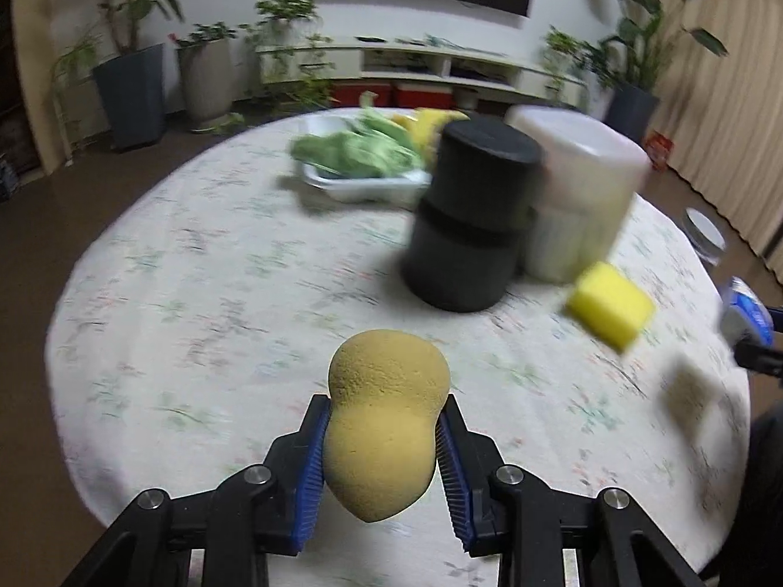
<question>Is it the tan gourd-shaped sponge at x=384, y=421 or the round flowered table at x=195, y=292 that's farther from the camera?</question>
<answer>The round flowered table</answer>
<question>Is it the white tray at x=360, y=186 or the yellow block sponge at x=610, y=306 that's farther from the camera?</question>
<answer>The white tray</answer>
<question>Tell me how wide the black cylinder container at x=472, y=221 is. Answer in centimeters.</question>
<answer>6.7 centimeters</answer>
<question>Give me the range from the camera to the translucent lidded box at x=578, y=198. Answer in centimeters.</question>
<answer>21.1 centimeters</answer>
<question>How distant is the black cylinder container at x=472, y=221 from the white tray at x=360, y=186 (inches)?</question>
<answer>4.9 inches</answer>
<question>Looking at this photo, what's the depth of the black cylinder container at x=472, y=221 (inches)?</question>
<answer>7.8 inches</answer>
